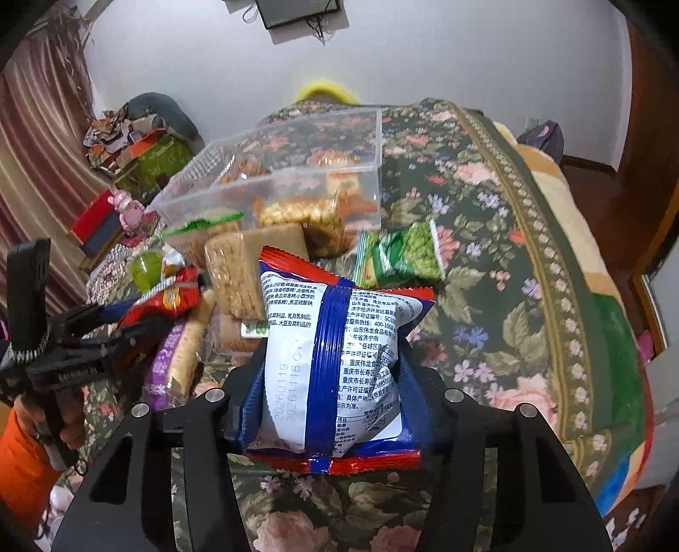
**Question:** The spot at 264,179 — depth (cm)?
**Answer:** 21.0 centimeters

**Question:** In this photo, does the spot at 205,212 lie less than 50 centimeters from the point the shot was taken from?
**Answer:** Yes

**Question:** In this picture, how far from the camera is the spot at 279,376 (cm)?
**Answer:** 8.7 centimeters

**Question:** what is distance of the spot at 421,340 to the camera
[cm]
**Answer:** 17.2 centimeters

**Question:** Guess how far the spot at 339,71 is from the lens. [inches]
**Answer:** 42.4 inches

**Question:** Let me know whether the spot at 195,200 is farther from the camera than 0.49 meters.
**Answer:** No

